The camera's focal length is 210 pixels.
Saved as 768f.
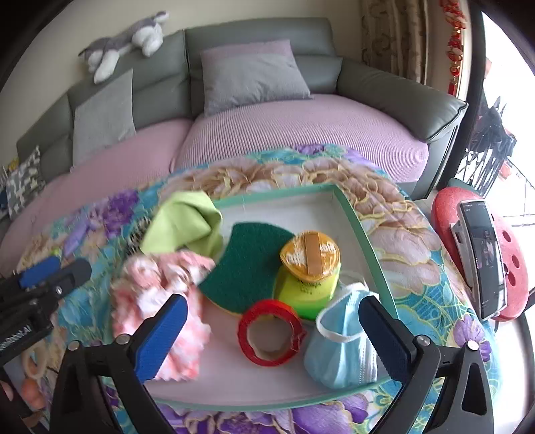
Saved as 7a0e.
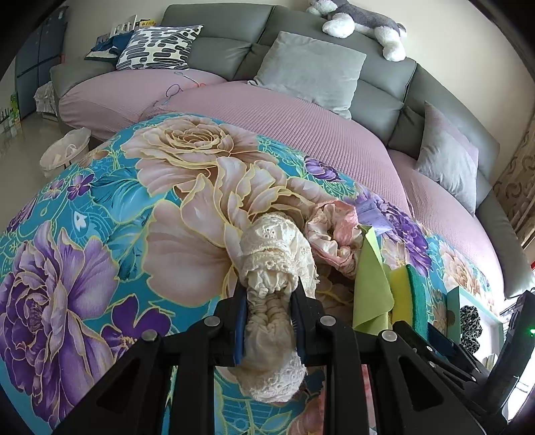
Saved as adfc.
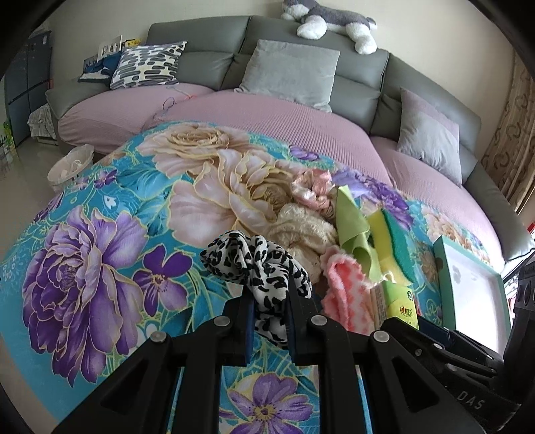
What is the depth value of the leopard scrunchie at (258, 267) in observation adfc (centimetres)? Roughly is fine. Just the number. 10
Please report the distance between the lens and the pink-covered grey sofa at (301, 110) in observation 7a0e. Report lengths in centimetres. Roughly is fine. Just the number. 52
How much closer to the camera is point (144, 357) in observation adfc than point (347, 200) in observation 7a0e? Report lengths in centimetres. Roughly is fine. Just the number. 25
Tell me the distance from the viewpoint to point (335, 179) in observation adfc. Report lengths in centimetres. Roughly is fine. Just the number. 33
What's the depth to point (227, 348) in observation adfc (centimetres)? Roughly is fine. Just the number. 7
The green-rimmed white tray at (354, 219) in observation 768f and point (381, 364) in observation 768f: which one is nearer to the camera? point (381, 364) in observation 768f
